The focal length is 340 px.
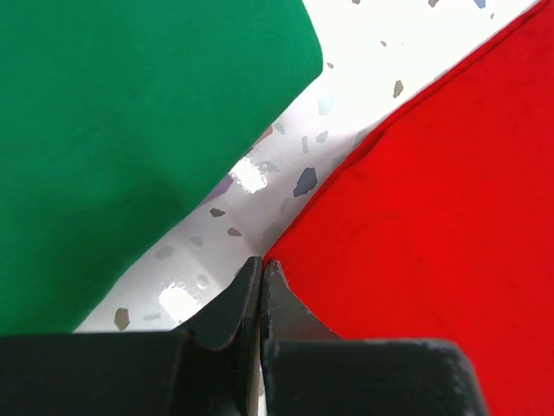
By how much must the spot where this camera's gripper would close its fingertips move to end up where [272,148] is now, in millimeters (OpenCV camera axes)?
(2, -63, 61)

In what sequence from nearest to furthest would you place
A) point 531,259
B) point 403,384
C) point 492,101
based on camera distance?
point 403,384 < point 492,101 < point 531,259

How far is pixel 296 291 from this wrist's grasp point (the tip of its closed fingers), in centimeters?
8.0

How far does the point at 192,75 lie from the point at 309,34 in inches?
2.14

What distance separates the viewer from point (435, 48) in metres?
0.23

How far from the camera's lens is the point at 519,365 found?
0.28 metres

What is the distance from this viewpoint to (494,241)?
26.1cm

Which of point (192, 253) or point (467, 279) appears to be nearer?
point (192, 253)

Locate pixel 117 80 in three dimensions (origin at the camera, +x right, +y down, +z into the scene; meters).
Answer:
(-0.047, -0.037, 0.095)

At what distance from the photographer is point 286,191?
0.707 feet

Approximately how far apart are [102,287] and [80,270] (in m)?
0.01

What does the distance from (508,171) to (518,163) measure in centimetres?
1.1

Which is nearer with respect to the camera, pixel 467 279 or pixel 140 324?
pixel 140 324

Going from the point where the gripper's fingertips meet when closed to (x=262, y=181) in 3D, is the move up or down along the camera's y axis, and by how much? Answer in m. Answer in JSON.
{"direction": "up", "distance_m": 0.042}

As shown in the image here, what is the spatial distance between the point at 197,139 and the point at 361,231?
150 millimetres

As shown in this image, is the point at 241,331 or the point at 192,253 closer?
the point at 241,331

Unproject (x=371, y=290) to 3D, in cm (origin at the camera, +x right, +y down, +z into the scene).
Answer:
(6.3, 5.6, 23.7)

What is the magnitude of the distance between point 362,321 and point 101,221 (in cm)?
19.2

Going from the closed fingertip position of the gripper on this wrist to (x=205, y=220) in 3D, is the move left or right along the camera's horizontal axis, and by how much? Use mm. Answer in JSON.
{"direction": "left", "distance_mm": 38}

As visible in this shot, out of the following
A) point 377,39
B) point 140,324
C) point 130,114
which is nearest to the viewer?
point 130,114

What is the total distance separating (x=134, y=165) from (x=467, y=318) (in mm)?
269

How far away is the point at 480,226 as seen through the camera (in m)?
0.26

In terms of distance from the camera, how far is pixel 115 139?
0.10 meters

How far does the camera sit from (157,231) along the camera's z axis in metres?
0.11

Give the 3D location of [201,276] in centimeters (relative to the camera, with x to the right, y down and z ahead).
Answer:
(-5.0, 4.0, 20.6)

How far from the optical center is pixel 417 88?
0.767 feet

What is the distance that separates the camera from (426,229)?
0.800 feet
